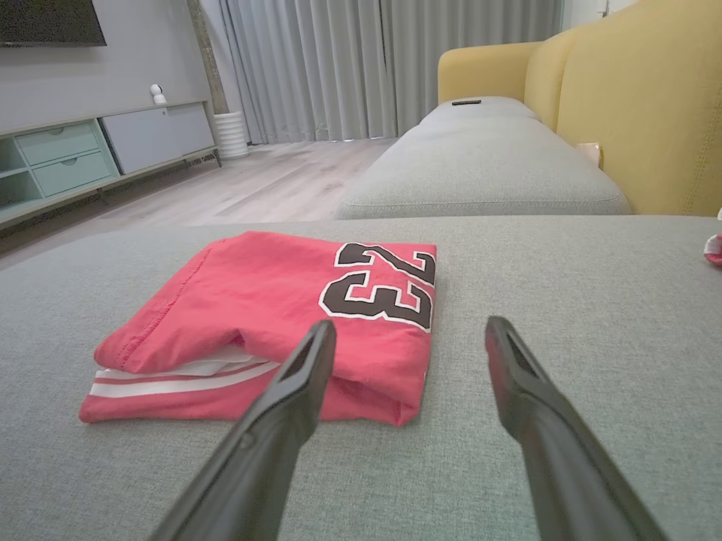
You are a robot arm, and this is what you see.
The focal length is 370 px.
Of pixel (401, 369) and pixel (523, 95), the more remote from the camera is pixel (523, 95).
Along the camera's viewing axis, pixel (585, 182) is 2.1 feet out.
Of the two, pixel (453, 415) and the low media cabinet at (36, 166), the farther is the low media cabinet at (36, 166).
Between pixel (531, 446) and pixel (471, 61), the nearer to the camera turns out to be pixel (531, 446).
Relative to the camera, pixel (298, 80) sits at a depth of 12.6 feet.
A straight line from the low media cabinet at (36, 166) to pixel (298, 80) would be 8.4 feet long.
